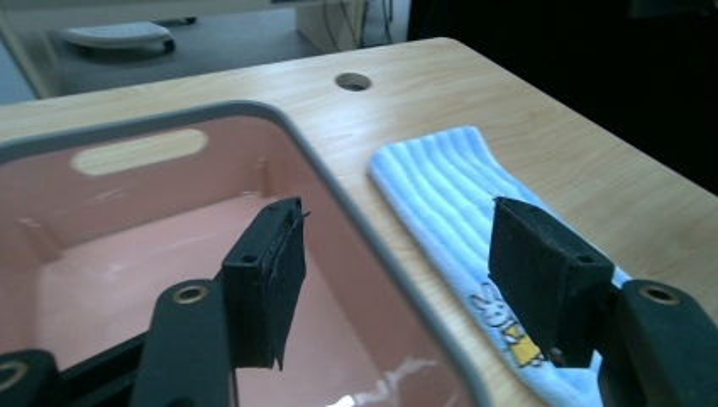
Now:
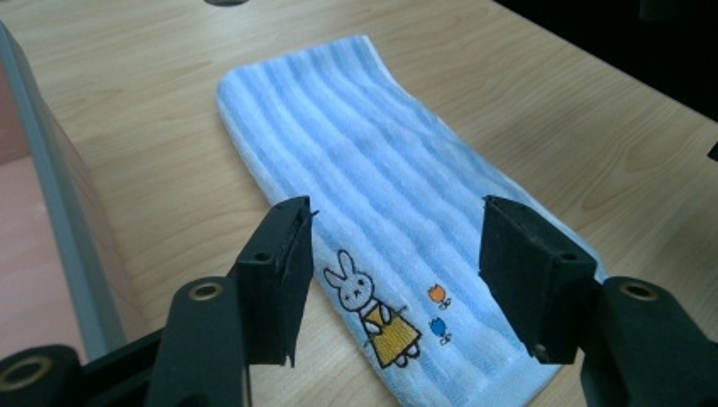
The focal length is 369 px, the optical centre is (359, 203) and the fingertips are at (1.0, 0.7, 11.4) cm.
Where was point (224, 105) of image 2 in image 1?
[380, 172]
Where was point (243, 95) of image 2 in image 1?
[394, 165]
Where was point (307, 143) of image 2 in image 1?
[443, 204]
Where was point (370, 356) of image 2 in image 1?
[507, 360]
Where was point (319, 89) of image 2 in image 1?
[444, 164]
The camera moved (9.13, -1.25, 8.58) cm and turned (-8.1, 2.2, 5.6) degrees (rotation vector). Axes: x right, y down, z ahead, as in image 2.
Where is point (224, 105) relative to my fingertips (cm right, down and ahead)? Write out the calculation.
Match in image 1: (380, 172)
Lens distortion: small
With the camera's turn undone = (380, 172) rotated by (8.1, -2.2, -5.6) degrees = (360, 117)
Parallax in x = 360 − 224 = 136 px
Pixels from centre = 360 − 359 = 1 px
Depth = (focal length × move right − pixels from centre × move ahead) / parallax = (369 × 9.13 − 1 × 8.58) / 136 = (3368.97 − 8.58) / 136 = 3360.39 / 136 = 24.7 cm
Right of the camera = (x − centre x) × depth / focal length = (224 − 359) × 24.7 / 369 = -9.0 cm
Down from the camera = (y − centre y) × depth / focal length = (105 − 203) × 24.7 / 369 = -6.6 cm
Offset = (right, down, depth) − fingertips = (-9.0, -6.6, 24.7) − (1.0, 0.7, 11.4) = (-10.0, -7.3, 13.3) cm
Between the fingers? no
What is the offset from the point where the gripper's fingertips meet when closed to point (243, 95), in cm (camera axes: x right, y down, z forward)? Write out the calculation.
Match in image 1: (394, 165)
Lens distortion: small
With the camera's turn undone = (394, 165) rotated by (8.1, -2.2, -5.6) degrees = (374, 109)
Parallax in x = 374 − 243 = 131 px
Pixels from centre = 374 − 359 = 15 px
Depth = (focal length × move right − pixels from centre × move ahead) / parallax = (369 × 9.13 − 15 × 8.58) / 131 = (3368.97 − 128.7) / 131 = 3240.27 / 131 = 24.7 cm
Right of the camera = (x − centre x) × depth / focal length = (243 − 359) × 24.7 / 369 = -7.8 cm
Down from the camera = (y − centre y) × depth / focal length = (95 − 203) × 24.7 / 369 = -7.2 cm
Offset = (right, down, depth) − fingertips = (-7.8, -7.2, 24.7) − (1.0, 0.7, 11.4) = (-8.8, -7.9, 13.3) cm
Between the fingers? no
